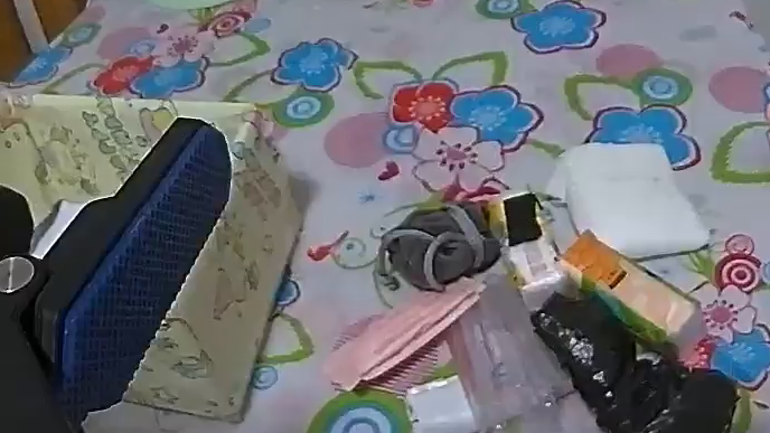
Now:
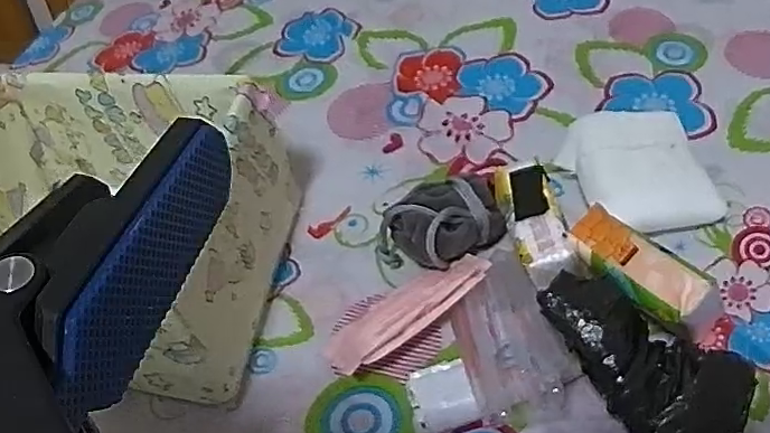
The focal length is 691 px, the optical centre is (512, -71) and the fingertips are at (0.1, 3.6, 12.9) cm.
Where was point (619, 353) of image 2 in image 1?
[608, 369]
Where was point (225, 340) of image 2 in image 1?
[230, 356]
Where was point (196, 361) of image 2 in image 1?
[202, 376]
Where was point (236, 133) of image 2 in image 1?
[244, 159]
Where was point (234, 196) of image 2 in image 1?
[236, 208]
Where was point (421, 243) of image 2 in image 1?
[419, 266]
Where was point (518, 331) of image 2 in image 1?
[512, 349]
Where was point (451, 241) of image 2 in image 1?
[447, 264]
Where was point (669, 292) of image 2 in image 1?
[655, 314]
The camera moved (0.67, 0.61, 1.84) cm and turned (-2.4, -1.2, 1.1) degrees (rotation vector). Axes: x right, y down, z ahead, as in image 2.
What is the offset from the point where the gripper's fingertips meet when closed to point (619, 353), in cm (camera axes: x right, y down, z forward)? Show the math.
Same point in image 1: (608, 369)
Lens distortion: too large to triangulate
Depth by eye ≈ 23.9 cm
Right of the camera ≈ 4.3 cm
Down from the camera ≈ 17.1 cm
From the fingertips = (right, down, depth) - fingertips = (4.3, 17.1, 23.9) - (0.1, 3.6, 12.9) = (4.2, 13.5, 11.0) cm
Between the fingers? no
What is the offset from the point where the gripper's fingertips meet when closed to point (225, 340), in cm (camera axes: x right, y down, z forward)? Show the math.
Same point in image 1: (230, 356)
Lens distortion: noticeable, but triangulation still works here
Corrected for the turn = (230, 356) rotated by (2.4, 1.2, -1.1) degrees = (261, 319)
Disparity in x = 261 - 225 = 36 px
Pixels from centre = 261 - 512 = -251 px
Depth = (focal length * move right - pixels from centre * move ahead) / disparity = (691 * 0.67 - (-251) * 1.84) / 36 = (462.97 - (-461.84)) / 36 = 924.81 / 36 = 25.7 cm
Right of the camera ≈ -13.3 cm
Down from the camera ≈ 19.0 cm
From the fingertips = (right, down, depth) - fingertips = (-13.3, 19.0, 25.7) - (0.1, 3.6, 12.9) = (-13.4, 15.4, 12.8) cm
Between the fingers? no
